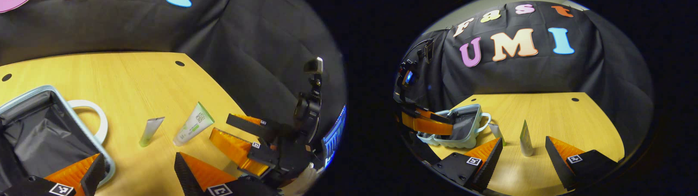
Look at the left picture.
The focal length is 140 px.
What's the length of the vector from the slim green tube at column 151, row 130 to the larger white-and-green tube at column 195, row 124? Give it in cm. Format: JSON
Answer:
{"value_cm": 9}
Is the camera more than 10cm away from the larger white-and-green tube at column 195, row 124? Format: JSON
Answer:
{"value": true}
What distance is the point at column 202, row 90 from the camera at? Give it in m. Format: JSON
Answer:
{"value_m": 0.62}
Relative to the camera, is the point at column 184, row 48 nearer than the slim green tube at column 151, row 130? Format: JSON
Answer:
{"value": false}
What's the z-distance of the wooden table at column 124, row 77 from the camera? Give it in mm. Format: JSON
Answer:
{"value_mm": 492}
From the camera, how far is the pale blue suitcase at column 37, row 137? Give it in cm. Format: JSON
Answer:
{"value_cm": 19}
